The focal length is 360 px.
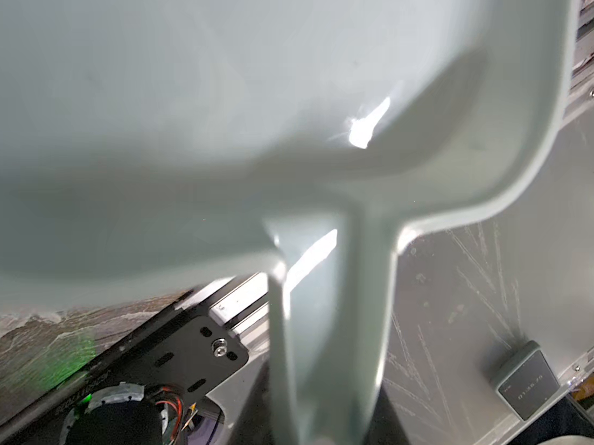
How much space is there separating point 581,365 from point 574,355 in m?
0.050

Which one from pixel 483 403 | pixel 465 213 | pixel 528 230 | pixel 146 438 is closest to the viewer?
pixel 465 213

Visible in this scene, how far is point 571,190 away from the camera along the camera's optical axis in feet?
1.201

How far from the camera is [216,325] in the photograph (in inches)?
11.58

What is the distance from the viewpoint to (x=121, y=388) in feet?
0.936

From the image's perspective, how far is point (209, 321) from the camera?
0.952ft

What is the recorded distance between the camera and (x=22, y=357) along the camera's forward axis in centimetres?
26.8

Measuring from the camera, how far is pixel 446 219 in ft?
0.196

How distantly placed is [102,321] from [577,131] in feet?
1.437

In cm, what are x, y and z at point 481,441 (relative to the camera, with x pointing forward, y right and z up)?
(57.4, 28.4, -30.8)

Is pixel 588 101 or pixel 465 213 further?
pixel 588 101

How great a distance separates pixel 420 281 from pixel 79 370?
0.947 ft

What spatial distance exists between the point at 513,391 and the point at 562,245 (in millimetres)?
203

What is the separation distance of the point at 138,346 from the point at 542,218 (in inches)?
15.66

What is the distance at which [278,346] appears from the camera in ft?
0.217

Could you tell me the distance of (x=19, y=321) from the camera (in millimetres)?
254

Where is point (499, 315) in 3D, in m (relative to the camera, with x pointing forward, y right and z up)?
(0.430, 0.242, -0.102)

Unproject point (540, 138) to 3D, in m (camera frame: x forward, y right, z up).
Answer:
(0.058, 0.042, 0.014)

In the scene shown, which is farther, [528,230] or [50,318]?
[528,230]

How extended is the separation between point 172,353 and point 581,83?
1.336 ft

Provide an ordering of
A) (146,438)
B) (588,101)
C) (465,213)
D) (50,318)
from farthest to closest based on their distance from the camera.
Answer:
1. (588,101)
2. (146,438)
3. (50,318)
4. (465,213)

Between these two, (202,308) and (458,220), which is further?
(202,308)

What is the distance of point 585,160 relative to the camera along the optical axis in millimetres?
351
